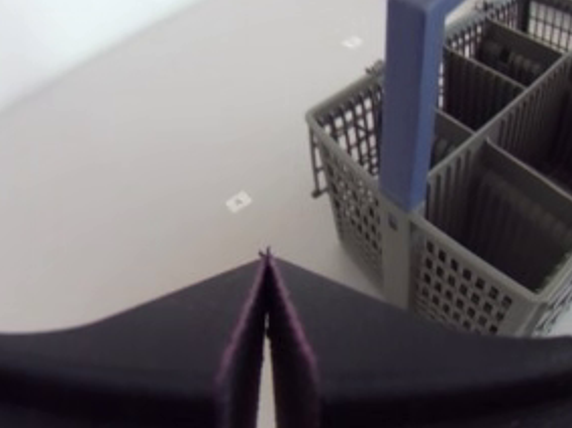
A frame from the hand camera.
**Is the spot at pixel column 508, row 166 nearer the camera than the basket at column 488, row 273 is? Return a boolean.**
False

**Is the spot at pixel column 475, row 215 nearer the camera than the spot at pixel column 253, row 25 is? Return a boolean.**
True

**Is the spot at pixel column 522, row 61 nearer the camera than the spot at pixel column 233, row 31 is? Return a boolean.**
True

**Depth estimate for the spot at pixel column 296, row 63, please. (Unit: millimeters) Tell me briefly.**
That's 468mm.

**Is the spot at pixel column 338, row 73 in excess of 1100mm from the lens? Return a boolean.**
False

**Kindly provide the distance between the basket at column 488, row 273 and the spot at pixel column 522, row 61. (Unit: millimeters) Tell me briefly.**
The distance is about 181mm.

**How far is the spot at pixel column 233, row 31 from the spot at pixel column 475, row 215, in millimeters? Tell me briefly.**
About 417mm apart.

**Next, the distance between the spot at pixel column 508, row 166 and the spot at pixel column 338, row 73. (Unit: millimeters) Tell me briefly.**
I'd say 267mm.

